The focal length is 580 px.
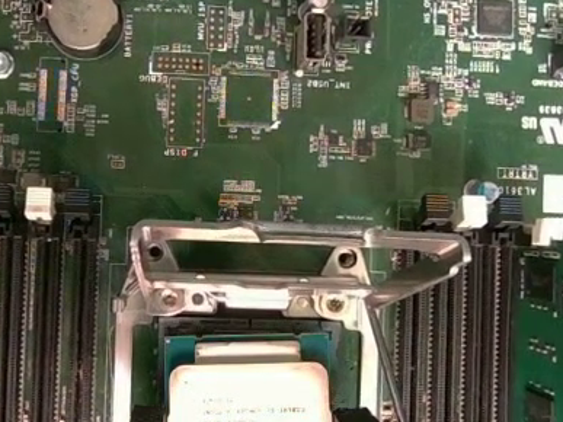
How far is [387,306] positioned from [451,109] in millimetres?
62

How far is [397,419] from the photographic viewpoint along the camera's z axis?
0.562 ft

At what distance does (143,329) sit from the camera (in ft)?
0.527

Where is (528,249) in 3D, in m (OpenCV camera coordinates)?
(0.068, 0.011, 0.168)

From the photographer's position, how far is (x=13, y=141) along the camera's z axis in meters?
0.157

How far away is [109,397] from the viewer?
159 millimetres

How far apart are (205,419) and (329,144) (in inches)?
3.31

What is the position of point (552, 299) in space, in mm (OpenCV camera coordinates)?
(70, 23, 158)

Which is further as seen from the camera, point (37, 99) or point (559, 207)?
point (559, 207)

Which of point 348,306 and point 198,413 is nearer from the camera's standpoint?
point 198,413

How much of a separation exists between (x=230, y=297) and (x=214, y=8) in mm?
84

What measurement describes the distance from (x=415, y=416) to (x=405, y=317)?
0.094 ft

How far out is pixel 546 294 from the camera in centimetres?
16.1

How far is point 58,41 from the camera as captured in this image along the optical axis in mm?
156

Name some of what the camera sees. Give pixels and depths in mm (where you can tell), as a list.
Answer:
- cpu cover (297,246)
- green memory stick (550,355): 158 mm

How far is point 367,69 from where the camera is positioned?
0.175 metres

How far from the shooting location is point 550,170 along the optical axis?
7.21 inches

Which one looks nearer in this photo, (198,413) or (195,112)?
(198,413)
